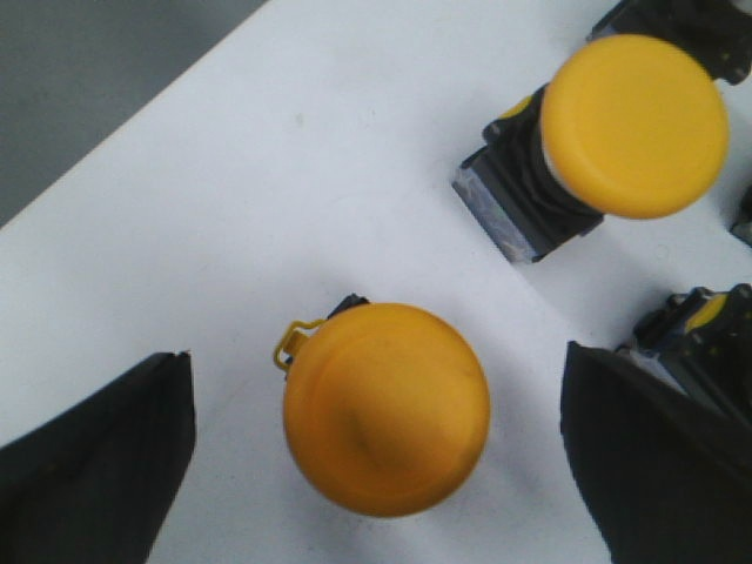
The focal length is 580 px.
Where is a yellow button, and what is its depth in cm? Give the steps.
Location: (636, 122)
Edge pixels: (568, 61), (701, 194)
Size in the image = √((701 - 568)² + (194 - 61)²) = 188 px
Actual size ≈ 3.8 cm
Depth = focal length × actual size / size in the image = 580 × 3.8 / 188 = 11.7 cm
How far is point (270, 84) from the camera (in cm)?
18.5
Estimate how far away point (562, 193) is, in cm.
13.3
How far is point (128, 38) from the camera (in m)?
0.925
